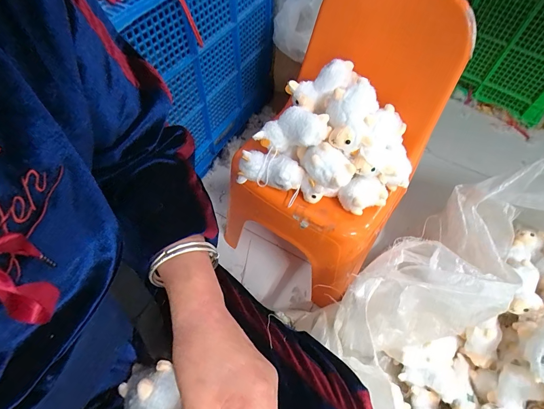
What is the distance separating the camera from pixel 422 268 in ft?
1.88

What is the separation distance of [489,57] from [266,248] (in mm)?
1119

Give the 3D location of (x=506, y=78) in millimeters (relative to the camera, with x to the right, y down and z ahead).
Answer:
(902, -483, 1173)

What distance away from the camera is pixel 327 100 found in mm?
514

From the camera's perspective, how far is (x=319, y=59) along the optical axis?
112.1 cm

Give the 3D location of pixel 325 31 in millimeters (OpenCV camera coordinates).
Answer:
(176, -567, 1003)

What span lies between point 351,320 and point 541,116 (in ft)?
4.07

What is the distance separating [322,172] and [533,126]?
1196mm

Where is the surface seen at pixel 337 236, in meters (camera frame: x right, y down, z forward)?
(0.120, 0.059, 0.557)

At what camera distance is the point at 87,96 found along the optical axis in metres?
0.23

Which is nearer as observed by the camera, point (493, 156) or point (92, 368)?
point (92, 368)

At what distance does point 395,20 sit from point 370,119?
0.904 feet

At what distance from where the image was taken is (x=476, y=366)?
67.4cm

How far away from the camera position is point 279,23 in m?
0.91

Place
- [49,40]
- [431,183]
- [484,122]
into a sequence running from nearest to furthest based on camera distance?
[49,40]
[431,183]
[484,122]

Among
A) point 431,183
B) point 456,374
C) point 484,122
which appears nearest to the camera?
point 456,374

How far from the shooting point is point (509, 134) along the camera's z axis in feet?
3.80

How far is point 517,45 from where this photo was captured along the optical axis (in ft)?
3.48

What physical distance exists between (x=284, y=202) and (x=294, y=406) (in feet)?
1.14

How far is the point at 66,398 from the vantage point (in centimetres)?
30.0

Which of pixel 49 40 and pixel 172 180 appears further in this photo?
pixel 172 180

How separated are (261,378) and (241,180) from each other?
1.306 feet
